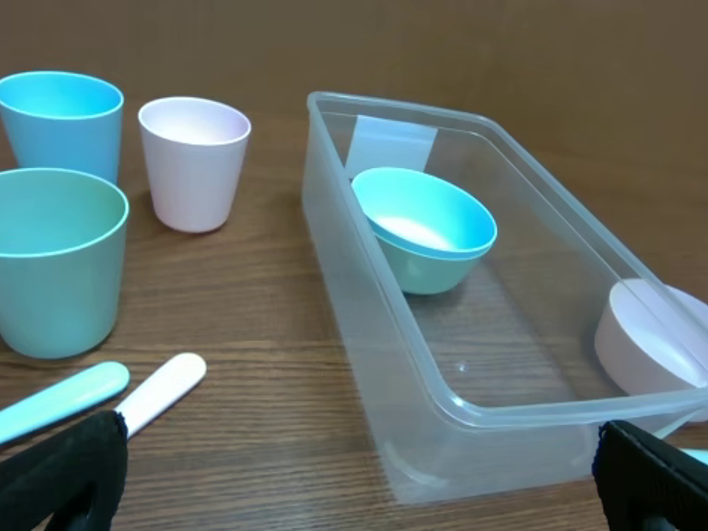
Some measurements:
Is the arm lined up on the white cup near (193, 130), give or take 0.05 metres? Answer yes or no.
No.
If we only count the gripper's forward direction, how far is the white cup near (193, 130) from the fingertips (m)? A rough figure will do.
0.31 metres.
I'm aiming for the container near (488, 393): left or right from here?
Right.
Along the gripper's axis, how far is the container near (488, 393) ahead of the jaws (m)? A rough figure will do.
0.18 metres.
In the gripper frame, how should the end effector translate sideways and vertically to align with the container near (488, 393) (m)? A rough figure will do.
Right: 0.08 metres, down: 0.15 metres.
